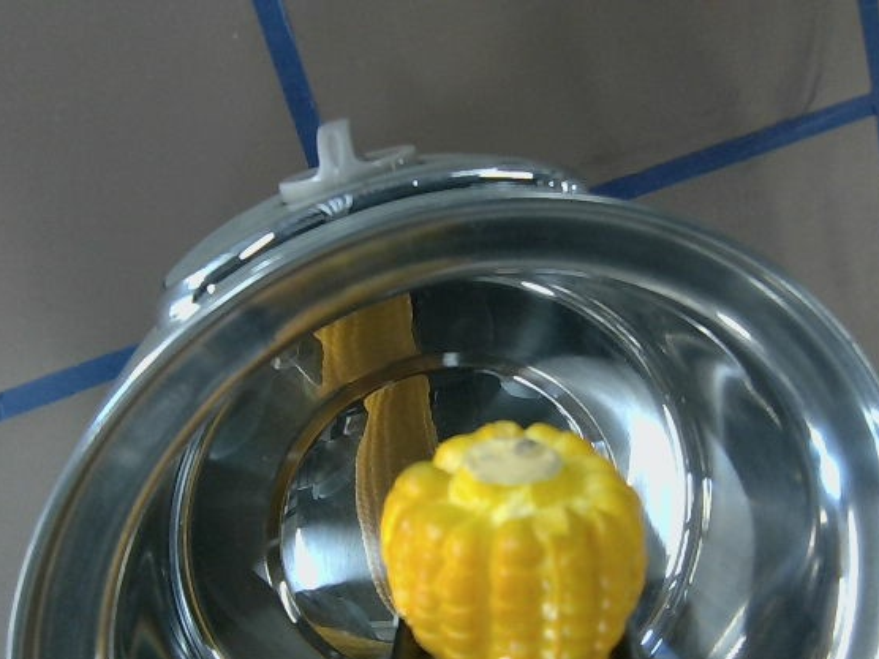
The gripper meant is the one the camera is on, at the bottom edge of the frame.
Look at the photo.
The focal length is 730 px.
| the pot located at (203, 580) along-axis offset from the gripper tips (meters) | 0.072 |
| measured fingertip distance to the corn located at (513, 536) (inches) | 2.0 |
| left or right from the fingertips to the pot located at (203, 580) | left |
